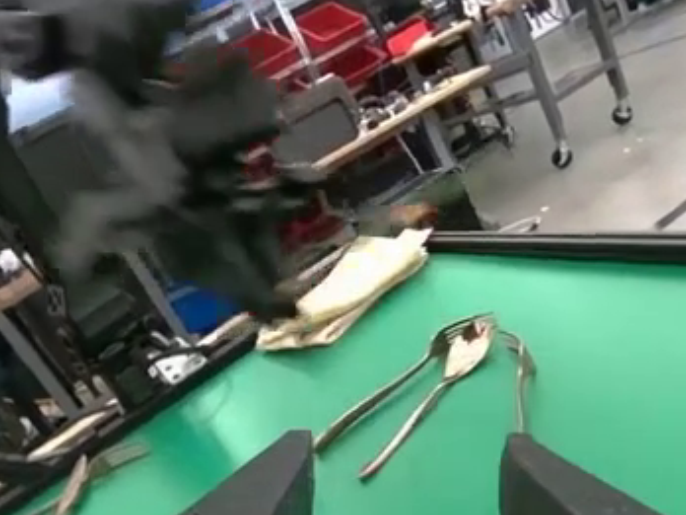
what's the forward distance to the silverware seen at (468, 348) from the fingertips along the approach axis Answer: The silverware seen at (468, 348) is 36.0 centimeters ahead.
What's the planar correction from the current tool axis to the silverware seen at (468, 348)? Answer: Shift 8.2 centimeters right and 12.0 centimeters down.
